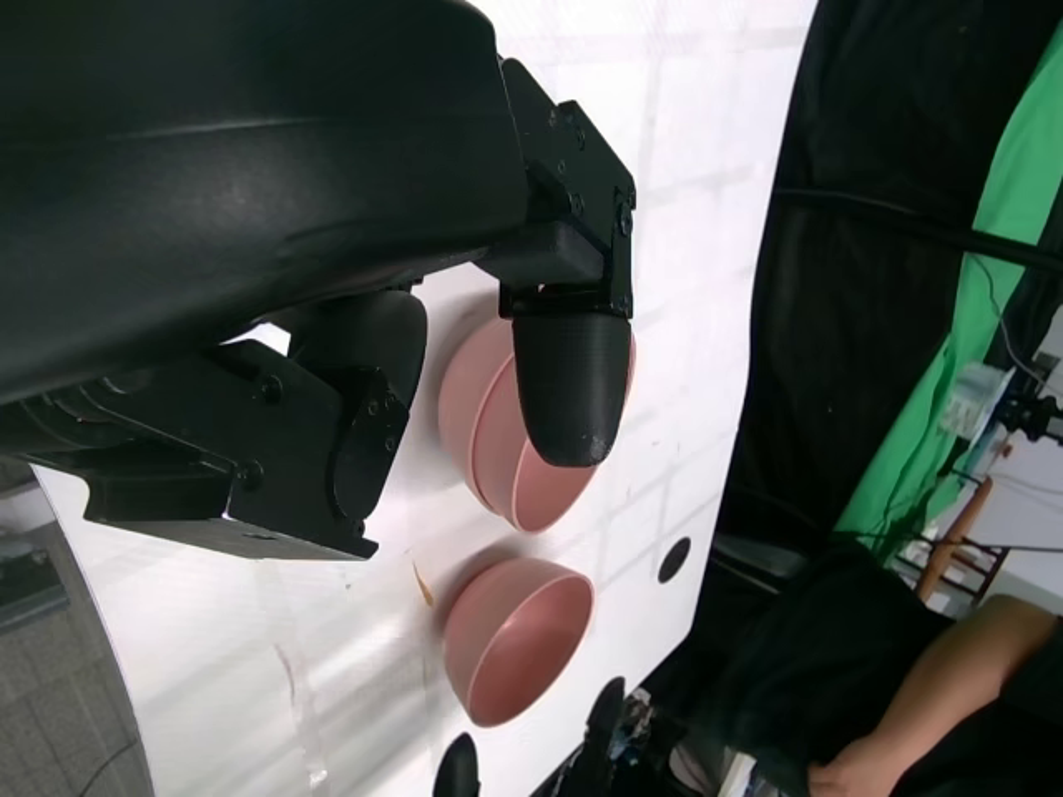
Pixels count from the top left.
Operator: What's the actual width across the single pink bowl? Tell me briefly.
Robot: Roughly 10.3cm.
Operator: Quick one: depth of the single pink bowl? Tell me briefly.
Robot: 49.8cm.
